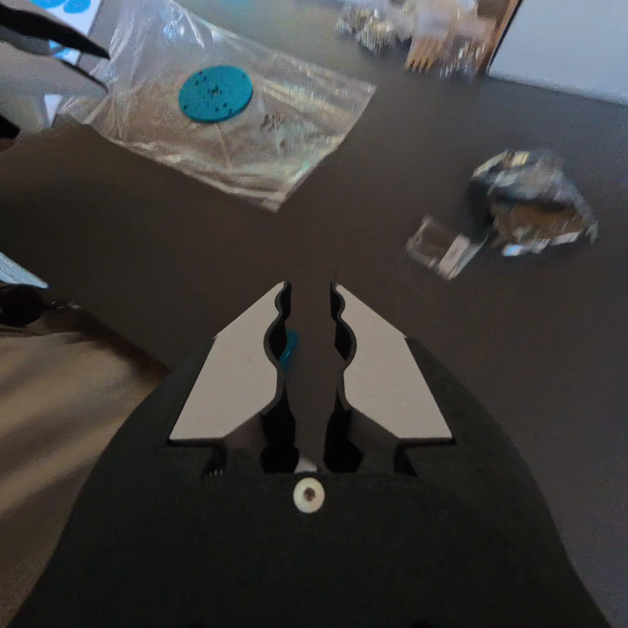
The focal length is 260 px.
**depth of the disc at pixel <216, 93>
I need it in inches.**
About 11.1 in from the camera.

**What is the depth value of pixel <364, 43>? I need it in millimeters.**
Around 287 mm.

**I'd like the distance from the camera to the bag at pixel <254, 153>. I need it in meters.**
Roughly 0.257 m from the viewpoint.

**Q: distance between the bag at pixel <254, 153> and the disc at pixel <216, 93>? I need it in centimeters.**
Straight line: 9.6 cm.

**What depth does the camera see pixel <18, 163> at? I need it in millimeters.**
Somewhere near 274 mm.

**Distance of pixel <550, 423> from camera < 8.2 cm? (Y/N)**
N

